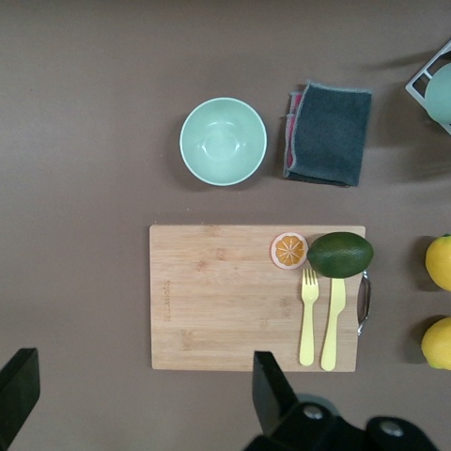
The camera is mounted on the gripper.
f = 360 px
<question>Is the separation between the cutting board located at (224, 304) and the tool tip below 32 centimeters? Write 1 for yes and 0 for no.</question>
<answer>0</answer>
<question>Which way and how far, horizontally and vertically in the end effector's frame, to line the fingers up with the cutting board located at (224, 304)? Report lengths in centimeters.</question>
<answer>9.5 centimeters right / 11.0 centimeters down</answer>
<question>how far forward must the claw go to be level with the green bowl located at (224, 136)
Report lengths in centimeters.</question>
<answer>39.3 centimeters</answer>
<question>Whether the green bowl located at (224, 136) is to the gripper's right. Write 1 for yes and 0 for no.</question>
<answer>1</answer>
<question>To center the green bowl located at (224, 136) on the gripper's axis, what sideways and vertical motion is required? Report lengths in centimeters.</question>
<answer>9.0 centimeters right / 14.9 centimeters up</answer>
